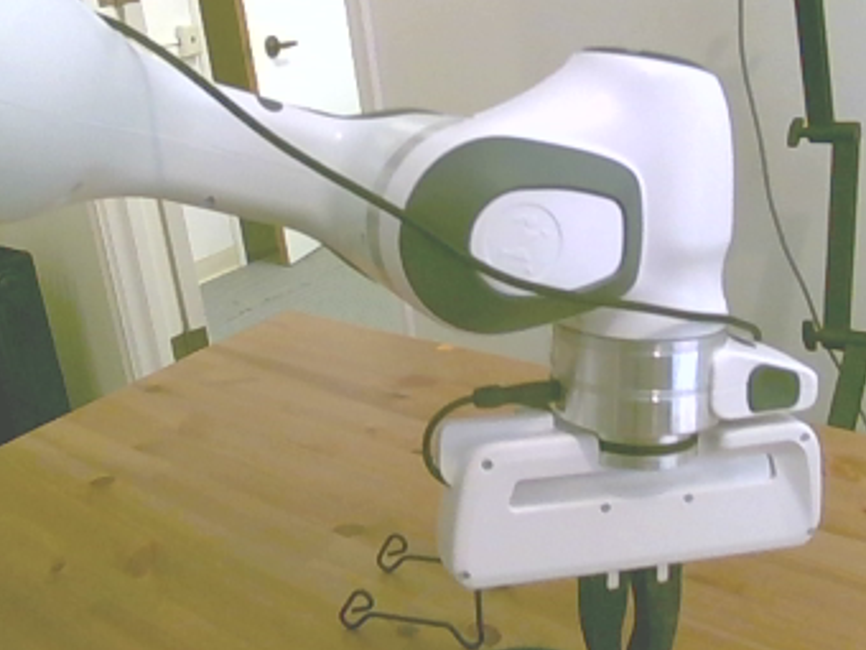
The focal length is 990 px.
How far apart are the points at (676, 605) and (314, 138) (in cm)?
29.9
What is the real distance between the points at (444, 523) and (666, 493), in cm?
11.0
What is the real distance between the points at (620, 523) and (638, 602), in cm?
4.9
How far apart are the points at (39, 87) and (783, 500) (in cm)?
40.0
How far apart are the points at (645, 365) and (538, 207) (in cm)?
9.9
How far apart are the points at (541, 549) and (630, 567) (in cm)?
5.3
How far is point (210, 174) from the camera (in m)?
0.481
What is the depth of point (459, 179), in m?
0.404
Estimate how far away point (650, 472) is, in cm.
48.7
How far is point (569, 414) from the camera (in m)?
0.475
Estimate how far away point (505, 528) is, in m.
0.470
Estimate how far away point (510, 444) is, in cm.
46.6
